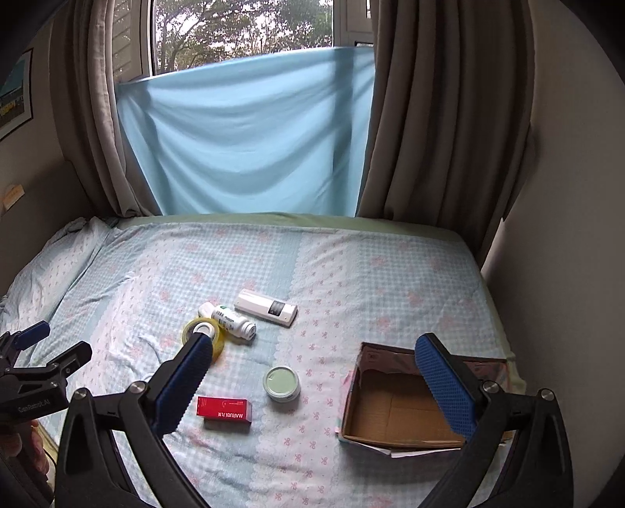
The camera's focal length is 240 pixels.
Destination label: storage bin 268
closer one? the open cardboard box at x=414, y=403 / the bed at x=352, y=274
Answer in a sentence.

The open cardboard box is nearer.

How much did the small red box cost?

I can't tell what the small red box cost from a photo.

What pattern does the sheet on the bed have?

Checked bands and small pink prints

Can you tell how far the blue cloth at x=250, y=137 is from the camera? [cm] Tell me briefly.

Estimated at 88.2 cm.

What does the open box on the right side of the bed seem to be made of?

Cardboard

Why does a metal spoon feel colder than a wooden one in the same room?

Metal conducts heat away from your hand faster than wood does.

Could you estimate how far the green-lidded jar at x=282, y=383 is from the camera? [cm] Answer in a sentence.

It's 41.7 cm away.

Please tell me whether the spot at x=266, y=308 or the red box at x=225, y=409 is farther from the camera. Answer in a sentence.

The spot at x=266, y=308 is deeper.

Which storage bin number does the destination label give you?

The label gives storage bin 268.

